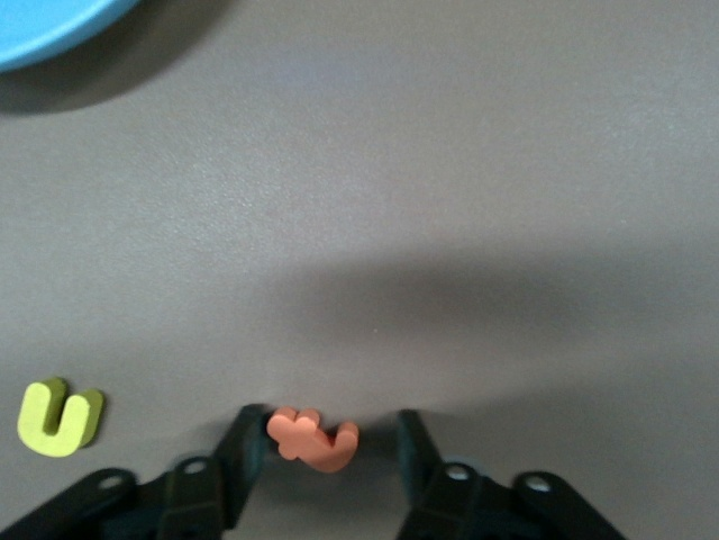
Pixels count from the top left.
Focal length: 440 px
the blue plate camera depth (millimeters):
127
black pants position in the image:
Not visible
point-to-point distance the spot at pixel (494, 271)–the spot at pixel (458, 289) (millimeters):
14
